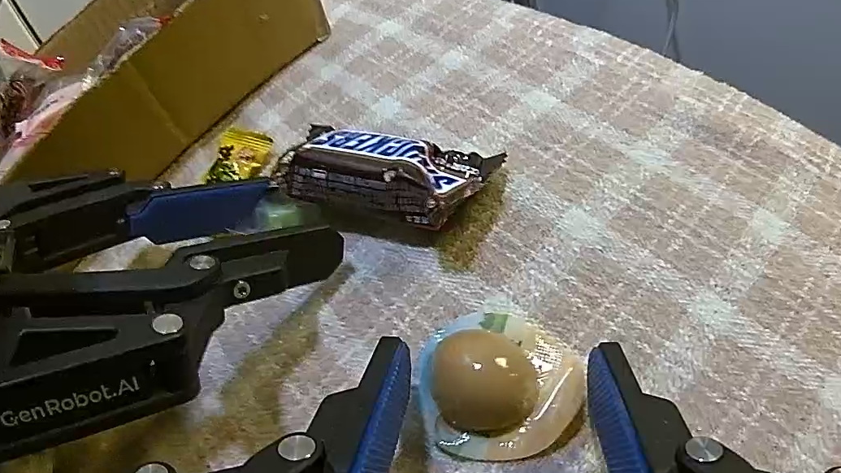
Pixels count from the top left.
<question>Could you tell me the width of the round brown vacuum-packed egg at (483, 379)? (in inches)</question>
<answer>1.1 in</answer>
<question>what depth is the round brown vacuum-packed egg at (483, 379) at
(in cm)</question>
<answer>11.9 cm</answer>
